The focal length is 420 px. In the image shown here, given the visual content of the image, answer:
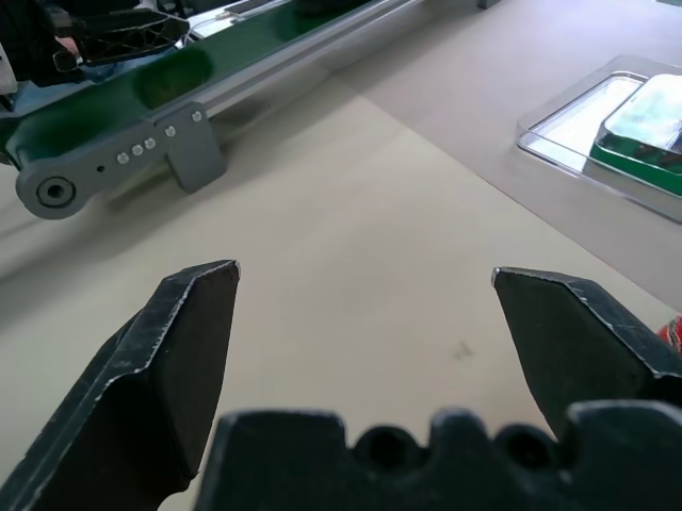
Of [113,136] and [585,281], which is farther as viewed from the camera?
[113,136]

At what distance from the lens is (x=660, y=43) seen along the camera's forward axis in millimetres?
438

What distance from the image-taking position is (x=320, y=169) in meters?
0.36

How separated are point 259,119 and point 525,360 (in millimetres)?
386

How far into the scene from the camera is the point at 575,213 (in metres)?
0.29

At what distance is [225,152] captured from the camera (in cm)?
39.0

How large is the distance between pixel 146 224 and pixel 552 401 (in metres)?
0.32

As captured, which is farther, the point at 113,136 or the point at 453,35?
the point at 453,35

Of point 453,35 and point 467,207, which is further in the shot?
point 453,35

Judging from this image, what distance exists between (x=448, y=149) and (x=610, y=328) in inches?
12.30

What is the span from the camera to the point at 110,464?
5.6cm

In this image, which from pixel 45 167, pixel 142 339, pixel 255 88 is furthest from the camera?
pixel 255 88

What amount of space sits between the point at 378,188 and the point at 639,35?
37.6 centimetres

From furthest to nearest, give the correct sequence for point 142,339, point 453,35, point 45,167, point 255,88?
point 453,35 > point 255,88 > point 45,167 > point 142,339

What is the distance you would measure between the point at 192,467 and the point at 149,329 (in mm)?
23

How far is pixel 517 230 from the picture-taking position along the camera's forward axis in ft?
0.93

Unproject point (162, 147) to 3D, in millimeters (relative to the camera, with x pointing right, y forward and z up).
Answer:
(-126, 304, 78)

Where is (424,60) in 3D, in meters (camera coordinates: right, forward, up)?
(0.101, 0.476, 0.222)

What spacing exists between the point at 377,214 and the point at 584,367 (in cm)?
24.5

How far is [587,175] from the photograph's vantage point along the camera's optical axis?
1.018 feet

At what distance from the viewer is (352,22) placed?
0.39m

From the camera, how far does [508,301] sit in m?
0.10

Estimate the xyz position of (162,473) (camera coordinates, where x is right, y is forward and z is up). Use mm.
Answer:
(-27, 65, -34)
